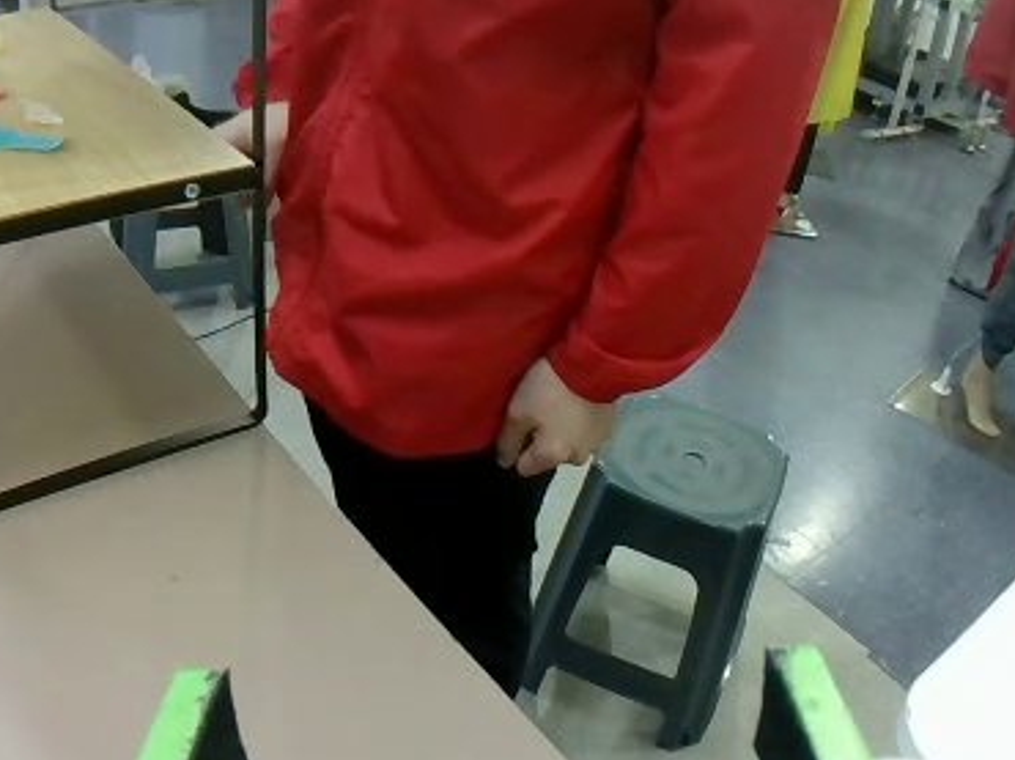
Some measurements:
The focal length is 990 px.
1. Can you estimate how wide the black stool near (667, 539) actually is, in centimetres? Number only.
27.8
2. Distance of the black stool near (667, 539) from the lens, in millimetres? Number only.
1264
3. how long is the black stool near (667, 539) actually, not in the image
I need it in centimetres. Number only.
42.9
